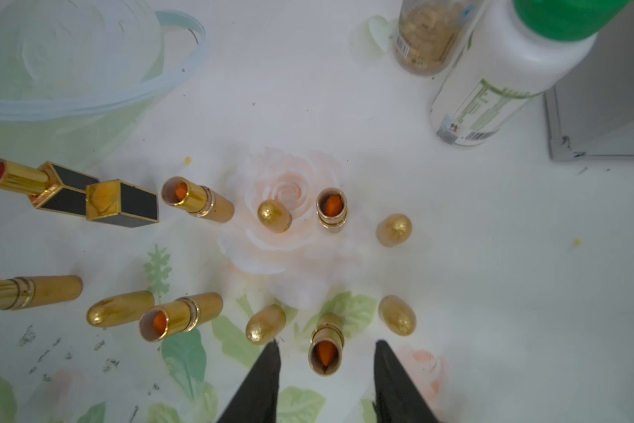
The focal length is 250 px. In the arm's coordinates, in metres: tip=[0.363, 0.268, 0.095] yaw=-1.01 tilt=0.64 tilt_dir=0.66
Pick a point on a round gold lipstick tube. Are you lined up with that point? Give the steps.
Round gold lipstick tube: pixel (325, 356)
Spot straight below the gripper: (336, 306)
Gap right in the picture ≈ -0.004 m
Gap up in the picture ≈ -0.013 m
Picture right, in the arm's axes = (cos(yaw), sin(yaw)) = (cos(-1.01), sin(-1.01)) = (0.532, -0.847)
Picture up, in the arm's axes = (-sin(yaw), cos(yaw)) = (0.847, 0.532)
Move = gap right × picture right + gap up × picture up = -0.004 × (0.532, -0.847) + (-0.013) × (0.847, 0.532) = (-0.013, -0.004) m
Target = tip + move = (0.363, 0.268) + (-0.013, -0.004) = (0.350, 0.264) m
Distance to move = √((-0.013)² + (-0.004)²) = 0.014 m
Lined up (within 0.02 m)? 0.014 < 0.02, so yes
